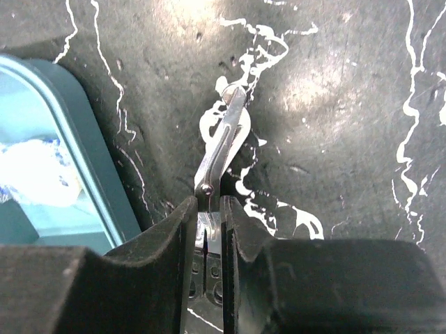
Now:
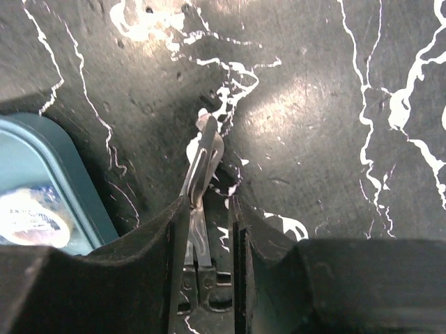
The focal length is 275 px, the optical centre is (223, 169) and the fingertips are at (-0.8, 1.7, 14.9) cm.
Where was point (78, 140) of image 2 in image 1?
[90, 97]
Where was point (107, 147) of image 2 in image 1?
[117, 109]
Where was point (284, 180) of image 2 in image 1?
[304, 169]
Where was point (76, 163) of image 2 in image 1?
[88, 120]
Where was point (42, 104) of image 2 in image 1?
[55, 54]
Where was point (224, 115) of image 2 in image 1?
[244, 87]
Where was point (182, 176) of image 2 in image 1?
[193, 150]
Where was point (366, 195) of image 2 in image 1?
[397, 199]
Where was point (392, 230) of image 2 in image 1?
[422, 242]
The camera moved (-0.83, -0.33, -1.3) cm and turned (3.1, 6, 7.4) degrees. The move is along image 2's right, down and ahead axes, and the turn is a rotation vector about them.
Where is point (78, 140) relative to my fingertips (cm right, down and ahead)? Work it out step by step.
In image 1: (90, 97)
Lens distortion: small
Corrected for the turn = (90, 97) rotated by (-3.1, -6, -7.4) degrees = (46, 129)
Disparity in x = 46 - 78 = -32 px
Pixels from centre = 46 - 223 = -177 px
Depth = (focal length · move right - pixels from centre · move ahead) / disparity = (275 · (-0.83) - (-177) · (-1.3)) / (-32) = (-228.25 - 230.1) / (-32) = -458.35 / (-32) = 14.3 cm
Right of the camera = (x - centre x) · depth / focal length = (78 - 223) · 14.3 / 275 = -7.5 cm
Down from the camera = (y - centre y) · depth / focal length = (140 - 169) · 14.3 / 275 = -1.5 cm
From the fingertips = (right, down, depth) - fingertips = (-7.5, -1.5, 14.3) - (-0.8, 1.7, 14.9) = (-6.7, -3.2, -0.6) cm
If I closed now, would that point be between the fingertips? no
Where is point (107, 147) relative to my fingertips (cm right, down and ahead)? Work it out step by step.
In image 1: (117, 109)
Lens distortion: small
Corrected for the turn = (117, 109) rotated by (-3.1, -6, -7.4) degrees = (77, 138)
Disparity in x = 77 - 107 = -30 px
Pixels from centre = 77 - 223 = -146 px
Depth = (focal length · move right - pixels from centre · move ahead) / disparity = (275 · (-0.83) - (-146) · (-1.3)) / (-30) = (-228.25 - 189.8) / (-30) = -418.05 / (-30) = 13.9 cm
Right of the camera = (x - centre x) · depth / focal length = (107 - 223) · 13.9 / 275 = -5.9 cm
Down from the camera = (y - centre y) · depth / focal length = (147 - 169) · 13.9 / 275 = -1.1 cm
From the fingertips = (right, down, depth) - fingertips = (-5.9, -1.1, 13.9) - (-0.8, 1.7, 14.9) = (-5.1, -2.8, -1.0) cm
If I closed now, would that point be between the fingertips? no
